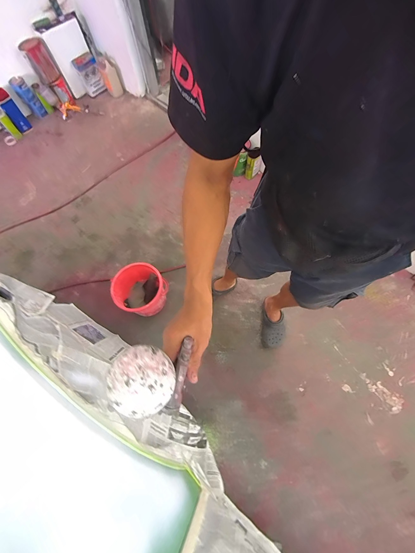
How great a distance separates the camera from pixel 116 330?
1198mm

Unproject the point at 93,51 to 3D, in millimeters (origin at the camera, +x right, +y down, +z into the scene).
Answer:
(-964, -1910, 1982)

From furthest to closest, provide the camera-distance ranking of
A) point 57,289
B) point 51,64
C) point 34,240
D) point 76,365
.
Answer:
point 51,64, point 34,240, point 57,289, point 76,365

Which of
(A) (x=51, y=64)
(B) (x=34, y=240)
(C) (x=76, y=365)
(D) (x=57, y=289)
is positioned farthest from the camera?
(A) (x=51, y=64)

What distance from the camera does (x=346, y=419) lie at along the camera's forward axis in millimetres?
1040

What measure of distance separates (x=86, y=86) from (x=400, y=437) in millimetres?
3202

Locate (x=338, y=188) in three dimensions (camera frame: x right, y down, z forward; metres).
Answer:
(0.147, -0.099, 0.261)

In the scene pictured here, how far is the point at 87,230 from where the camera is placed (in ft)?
5.022

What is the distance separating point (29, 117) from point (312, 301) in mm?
2622

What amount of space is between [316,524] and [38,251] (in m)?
1.961

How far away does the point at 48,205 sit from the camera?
5.329 ft

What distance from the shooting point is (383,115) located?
0.186 metres

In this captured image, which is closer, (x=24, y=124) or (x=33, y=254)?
(x=33, y=254)

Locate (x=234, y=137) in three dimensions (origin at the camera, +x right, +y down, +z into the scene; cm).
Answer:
(3.5, -18.0, 30.1)

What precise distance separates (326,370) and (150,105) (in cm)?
242.4

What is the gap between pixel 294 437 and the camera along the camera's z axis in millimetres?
1036

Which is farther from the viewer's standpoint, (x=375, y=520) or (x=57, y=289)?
(x=57, y=289)

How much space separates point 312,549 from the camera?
0.873m

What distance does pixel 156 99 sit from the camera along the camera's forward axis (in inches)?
82.18

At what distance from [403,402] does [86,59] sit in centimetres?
321.3

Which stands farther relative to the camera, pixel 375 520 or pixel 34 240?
pixel 34 240

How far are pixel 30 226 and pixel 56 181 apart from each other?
1.413ft

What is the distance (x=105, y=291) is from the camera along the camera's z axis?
1.353m
